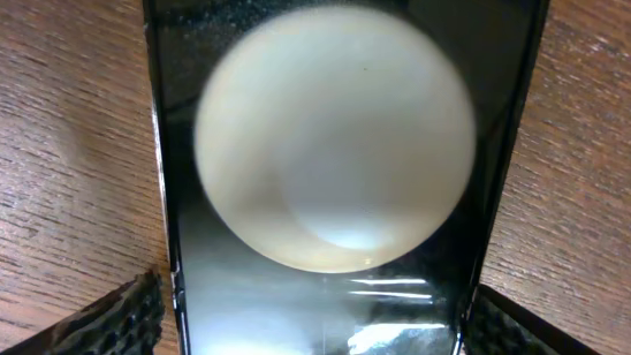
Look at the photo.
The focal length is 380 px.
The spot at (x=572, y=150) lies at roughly 8.6 centimeters from the camera.
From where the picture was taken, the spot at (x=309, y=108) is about 7.1 centimeters away.
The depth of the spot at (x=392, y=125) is 7.3 centimeters.
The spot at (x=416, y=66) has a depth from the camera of 6.9 centimeters.
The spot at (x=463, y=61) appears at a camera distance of 7.3 centimeters.
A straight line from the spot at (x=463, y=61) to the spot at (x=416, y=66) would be 1.1 centimeters long.
